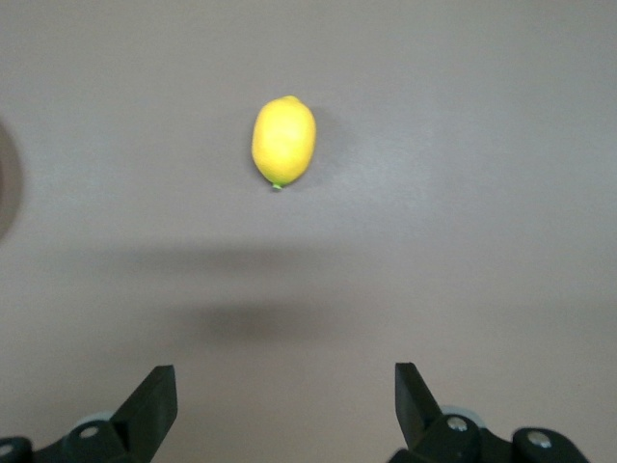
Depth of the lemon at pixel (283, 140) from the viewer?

Roughly 0.349 metres from the viewpoint.

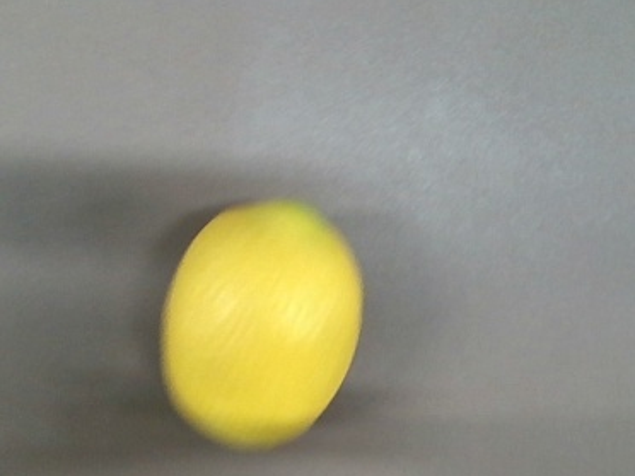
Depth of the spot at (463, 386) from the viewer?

Roughly 0.250 metres from the viewpoint.

